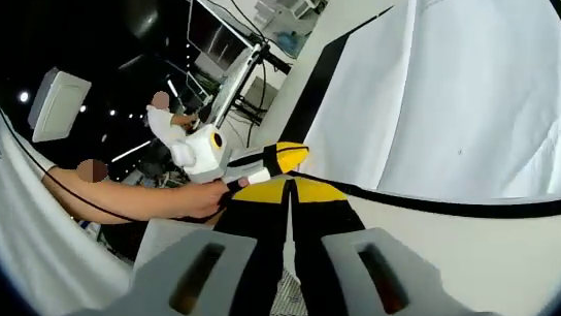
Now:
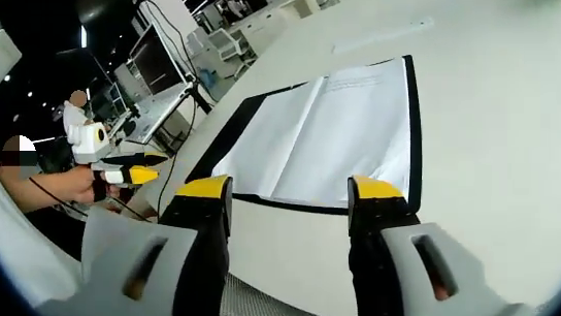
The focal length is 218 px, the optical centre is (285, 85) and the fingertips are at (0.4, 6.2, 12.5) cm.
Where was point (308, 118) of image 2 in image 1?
[415, 44]
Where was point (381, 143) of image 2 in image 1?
[543, 70]
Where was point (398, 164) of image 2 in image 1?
out of view
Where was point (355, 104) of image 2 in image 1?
[476, 14]
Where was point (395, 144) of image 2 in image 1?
out of view
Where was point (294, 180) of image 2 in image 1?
[413, 155]
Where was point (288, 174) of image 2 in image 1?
[403, 143]
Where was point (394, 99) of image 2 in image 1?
out of view
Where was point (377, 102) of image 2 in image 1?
[507, 5]
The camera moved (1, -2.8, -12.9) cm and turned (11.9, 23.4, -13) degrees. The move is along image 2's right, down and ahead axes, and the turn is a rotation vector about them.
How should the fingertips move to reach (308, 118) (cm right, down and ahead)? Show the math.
Same point in image 1: (415, 44)
Lens distortion: too large to triangulate
Estimated depth ≈ 39.3 cm
Right of the camera ≈ 4.3 cm
Down from the camera ≈ 6.0 cm
From the fingertips = (right, down, depth) − fingertips = (4.3, 6.0, 39.3) − (0.4, 6.2, 12.5) = (3.9, -0.2, 26.8) cm
Between the fingers? no
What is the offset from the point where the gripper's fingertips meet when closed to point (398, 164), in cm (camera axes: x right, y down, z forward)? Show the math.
Same point in image 1: out of view, so can't triangulate
Estimated depth ≈ 21.6 cm
Right of the camera ≈ 13.1 cm
Down from the camera ≈ 9.1 cm
From the fingertips = (right, down, depth) − fingertips = (13.1, 9.1, 21.6) − (0.4, 6.2, 12.5) = (12.7, 2.9, 9.1) cm
Between the fingers? no
